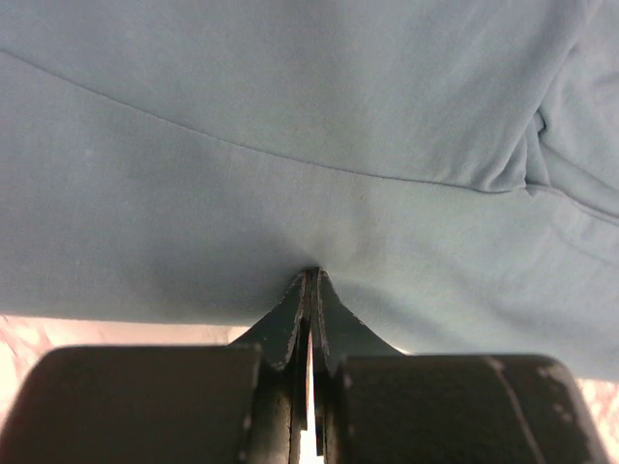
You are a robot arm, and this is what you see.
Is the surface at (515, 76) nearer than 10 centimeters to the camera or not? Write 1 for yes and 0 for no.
0
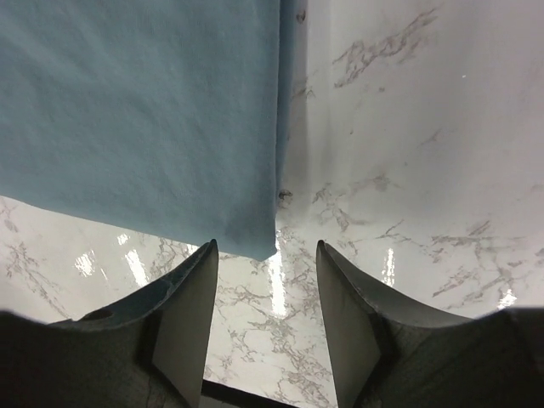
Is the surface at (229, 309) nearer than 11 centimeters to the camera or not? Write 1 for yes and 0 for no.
0
